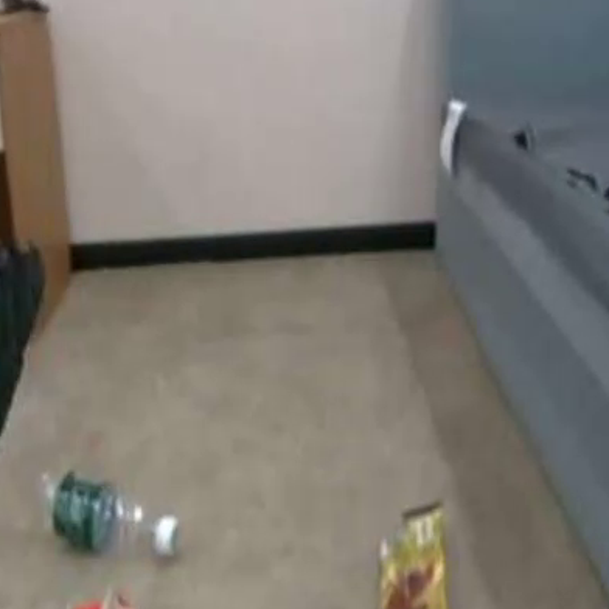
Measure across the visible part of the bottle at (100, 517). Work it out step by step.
True size ≈ 16.0 cm
Opposite edges: (45, 503), (175, 538)
Size in pixels = √((175 − 45)² + (538 − 503)²) = 135 px
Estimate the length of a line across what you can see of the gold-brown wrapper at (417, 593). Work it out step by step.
True size ≈ 7.0 cm
Opposite edges: (379, 593), (446, 593)
Size in pixels = 446 − 379 = 67 px
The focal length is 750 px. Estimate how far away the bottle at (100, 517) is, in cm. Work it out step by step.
Distance from the camera = focal length × true size ÷ size in pixels = 750 × 16.0 ÷ 135 = 88.9 cm
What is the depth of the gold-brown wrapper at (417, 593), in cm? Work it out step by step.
Distance from the camera = focal length × true size ÷ size in pixels = 750 × 7.0 ÷ 67 = 78.4 cm
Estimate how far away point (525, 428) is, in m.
1.017
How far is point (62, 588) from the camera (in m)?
0.846
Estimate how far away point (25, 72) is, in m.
1.392
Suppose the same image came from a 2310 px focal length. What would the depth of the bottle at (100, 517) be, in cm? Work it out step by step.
Distance from the camera = focal length × true size ÷ size in pixels = 2310 × 16.0 ÷ 135 = 273.8 cm
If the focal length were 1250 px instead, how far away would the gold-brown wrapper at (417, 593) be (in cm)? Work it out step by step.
Distance from the camera = focal length × true size ÷ size in pixels = 1250 × 7.0 ÷ 67 = 130.6 cm
